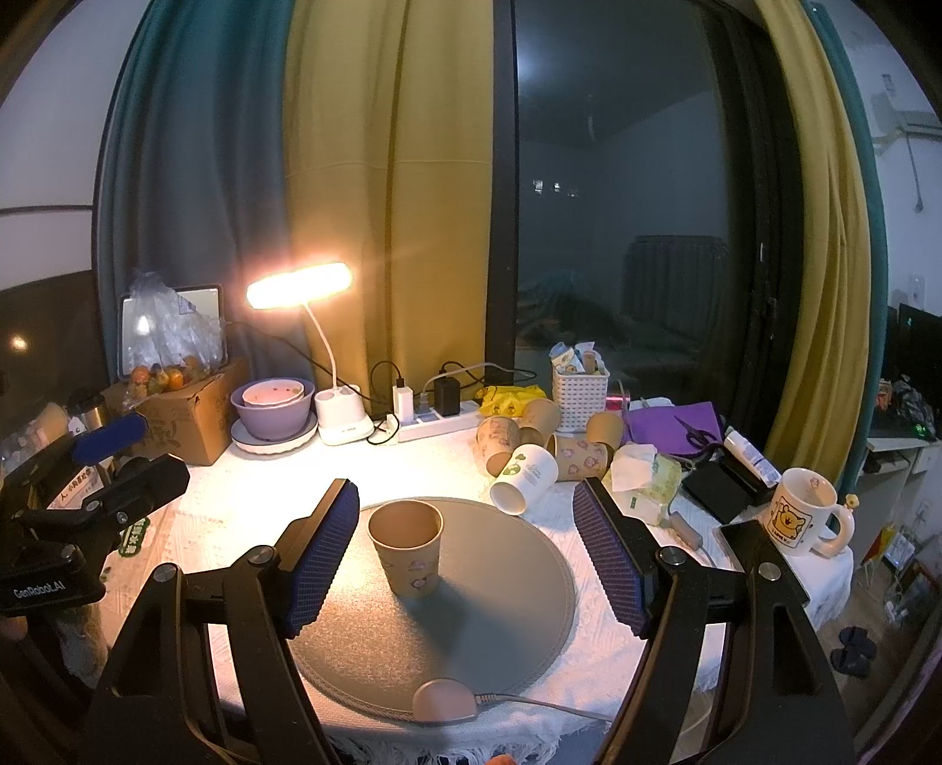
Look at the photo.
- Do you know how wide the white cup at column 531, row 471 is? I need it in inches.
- I'd say 2.4 inches.
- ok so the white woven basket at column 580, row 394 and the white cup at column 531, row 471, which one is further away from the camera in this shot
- The white woven basket is the farther one.
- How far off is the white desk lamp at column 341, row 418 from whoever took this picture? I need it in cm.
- That's 65.3 centimetres.
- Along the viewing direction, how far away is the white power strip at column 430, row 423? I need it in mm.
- About 662 millimetres.
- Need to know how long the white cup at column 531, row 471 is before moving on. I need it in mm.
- Roughly 99 millimetres at its longest.
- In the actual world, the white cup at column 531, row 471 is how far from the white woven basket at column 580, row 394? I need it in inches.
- Just about 9.8 inches.
